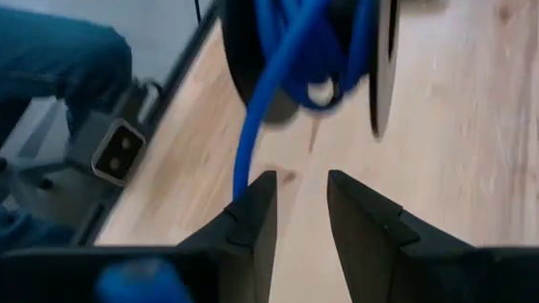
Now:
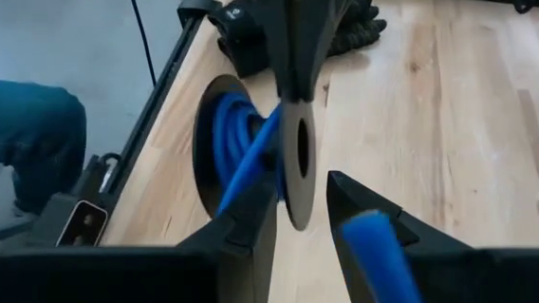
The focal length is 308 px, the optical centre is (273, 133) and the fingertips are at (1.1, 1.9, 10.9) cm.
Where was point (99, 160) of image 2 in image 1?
[138, 83]
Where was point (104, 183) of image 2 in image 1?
[144, 111]
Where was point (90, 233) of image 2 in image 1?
[127, 156]
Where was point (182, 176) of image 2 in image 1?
[225, 110]
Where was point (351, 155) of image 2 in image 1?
[416, 108]
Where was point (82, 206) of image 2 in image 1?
[120, 130]
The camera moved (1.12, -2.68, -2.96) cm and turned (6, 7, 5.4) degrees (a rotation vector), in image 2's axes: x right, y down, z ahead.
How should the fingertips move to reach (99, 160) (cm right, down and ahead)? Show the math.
In image 1: (138, 83)
Lens distortion: small
Corrected for the turn = (138, 83) rotated by (-6, -7, -5.4) degrees = (89, 129)
Disparity in y = 129 - 160 = -31 px
Pixels from centre = 129 - 133 = -4 px
Depth = (focal length * move down - pixels from centre * move ahead) / disparity = (308 * (-2.68) - (-4) * (-2.96)) / (-31) = (-825.44 - 11.84) / (-31) = -837.28 / (-31) = 27.0 cm
Right of the camera ≈ -15.4 cm
Down from the camera ≈ 2.3 cm
From the fingertips = (right, down, depth) - fingertips = (-15.4, 2.3, 27.0) - (1.1, 1.9, 10.9) = (-16.5, 0.4, 16.1) cm
Would the fingertips close on that exact spot? no
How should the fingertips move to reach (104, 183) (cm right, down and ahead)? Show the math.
In image 1: (144, 111)
Lens distortion: small
Corrected for the turn = (144, 111) rotated by (-6, -7, -5.4) degrees = (97, 158)
Disparity in y = 158 - 183 = -25 px
Pixels from centre = 158 - 133 = 25 px
Depth = (focal length * move down - pixels from centre * move ahead) / disparity = (308 * (-2.68) - 25 * (-2.96)) / (-25) = (-825.44 - (-74)) / (-25) = -751.44 / (-25) = 30.1 cm
Right of the camera = (x - centre x) * depth / focal length = (104 - 273) * 30.1 / 308 = -16.5 cm
Down from the camera = (y - centre y) * depth / focal length = (183 - 133) * 30.1 / 308 = 4.9 cm
From the fingertips = (right, down, depth) - fingertips = (-16.5, 4.9, 30.1) - (1.1, 1.9, 10.9) = (-17.6, 3.0, 19.2) cm
Would the fingertips close on that exact spot? no
